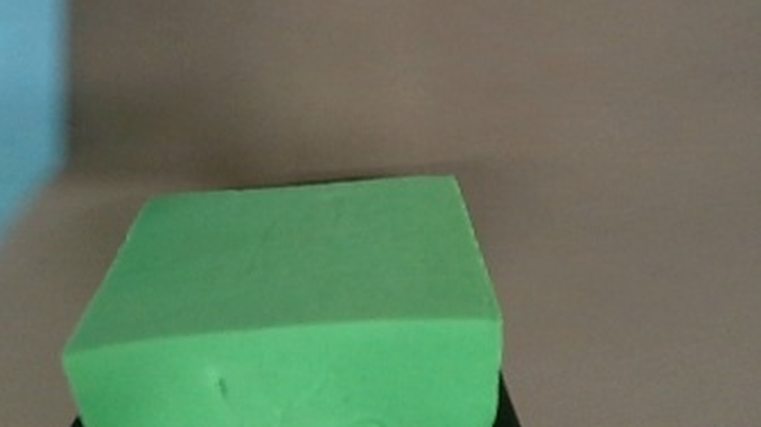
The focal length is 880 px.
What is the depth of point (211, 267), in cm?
14.1
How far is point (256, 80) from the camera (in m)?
0.187
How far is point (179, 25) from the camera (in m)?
0.183
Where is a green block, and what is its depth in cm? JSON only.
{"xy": [285, 353], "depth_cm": 12.3}
